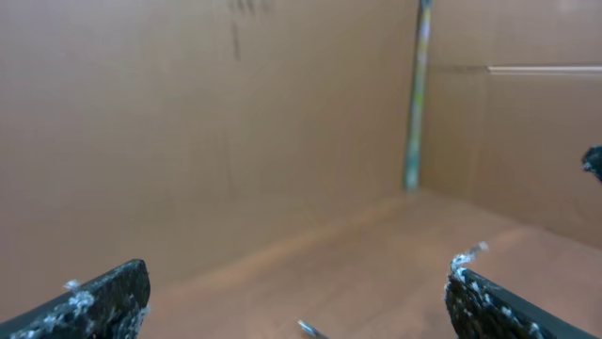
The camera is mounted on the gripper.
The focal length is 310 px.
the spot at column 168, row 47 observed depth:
62 cm
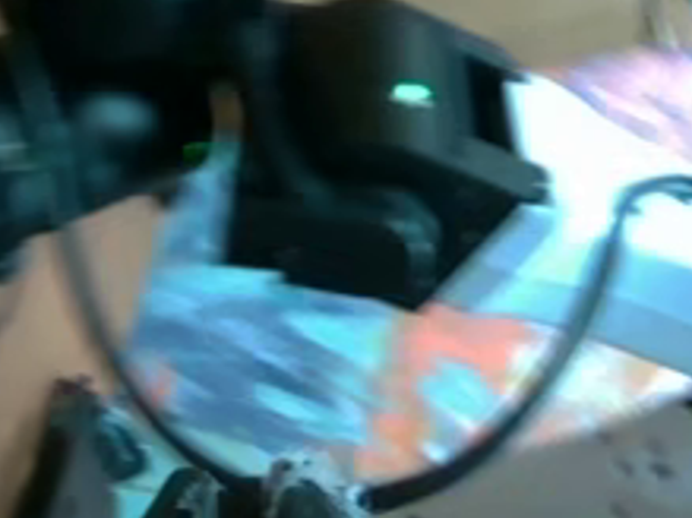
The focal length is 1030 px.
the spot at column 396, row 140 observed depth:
26 cm
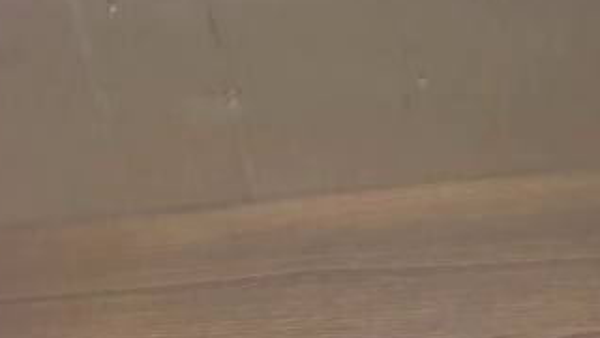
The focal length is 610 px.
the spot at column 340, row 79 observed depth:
60 cm
